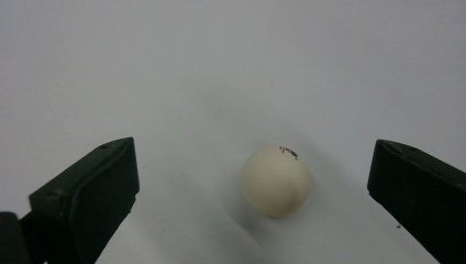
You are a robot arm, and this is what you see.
Input: How far away does the ball at 276,180 sit from the point where this was shot in millimetres? Number only.
Output: 126
Input: The ball at 276,180 — how wide is it in reality in millimetres? Number only.
Output: 39
